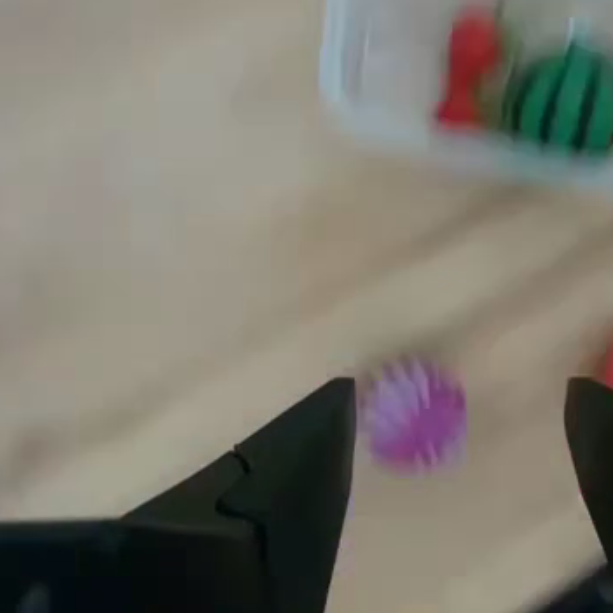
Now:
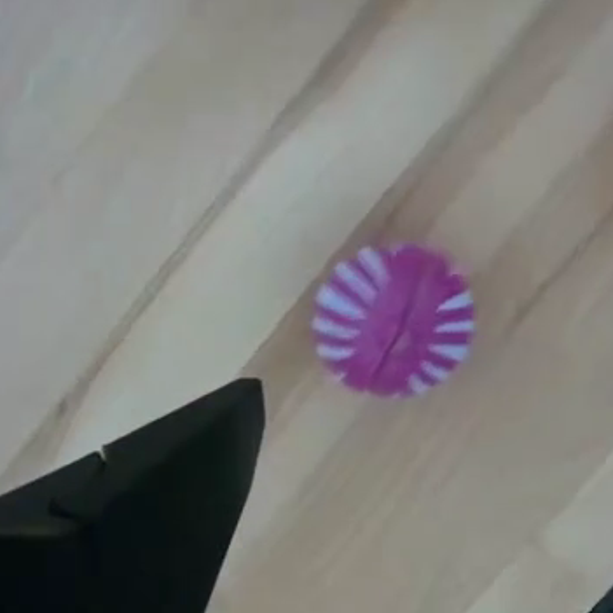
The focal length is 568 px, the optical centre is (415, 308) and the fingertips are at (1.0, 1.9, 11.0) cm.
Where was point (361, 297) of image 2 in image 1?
[407, 396]
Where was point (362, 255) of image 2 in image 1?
[414, 366]
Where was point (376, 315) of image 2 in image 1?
[413, 411]
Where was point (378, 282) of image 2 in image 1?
[420, 389]
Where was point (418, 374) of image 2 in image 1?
[421, 455]
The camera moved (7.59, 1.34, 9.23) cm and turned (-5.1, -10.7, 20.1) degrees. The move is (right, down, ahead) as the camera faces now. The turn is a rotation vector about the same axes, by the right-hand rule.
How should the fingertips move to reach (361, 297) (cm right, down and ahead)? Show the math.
In image 1: (407, 396)
Lens distortion: small
Without the rotation = (407, 396) rotated by (5.1, 10.7, -20.1) degrees = (534, 326)
Disparity in x = 534 − 361 = 173 px
Pixels from centre = 534 − 415 = 119 px
Depth = (focal length × move right − pixels from centre × move ahead) / disparity = (568 × 7.59 − 119 × 9.23) / 173 = (4311.12 − 1098.37) / 173 = 3212.75 / 173 = 18.6 cm
Right of the camera = (x − centre x) × depth / focal length = (361 − 415) × 18.6 / 568 = -1.8 cm
Down from the camera = (y − centre y) × depth / focal length = (297 − 308) × 18.6 / 568 = -0.4 cm
From the fingertips = (right, down, depth) − fingertips = (-1.8, -0.4, 18.6) − (1.0, 1.9, 11.0) = (-2.8, -2.3, 7.6) cm
Would the fingertips close on that exact spot? no
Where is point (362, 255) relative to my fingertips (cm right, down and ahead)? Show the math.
In image 1: (414, 366)
Lens distortion: small
Without the rotation = (414, 366) rotated by (5.1, 10.7, -20.1) degrees = (531, 295)
Disparity in x = 531 − 362 = 169 px
Pixels from centre = 531 − 415 = 116 px
Depth = (focal length × move right − pixels from centre × move ahead) / disparity = (568 × 7.59 − 116 × 9.23) / 169 = (4311.12 − 1070.68) / 169 = 3240.44 / 169 = 19.2 cm
Right of the camera = (x − centre x) × depth / focal length = (362 − 415) × 19.2 / 568 = -1.8 cm
Down from the camera = (y − centre y) × depth / focal length = (255 − 308) × 19.2 / 568 = -1.8 cm
From the fingertips = (right, down, depth) − fingertips = (-1.8, -1.8, 19.2) − (1.0, 1.9, 11.0) = (-2.8, -3.7, 8.2) cm
Would the fingertips close on that exact spot? no
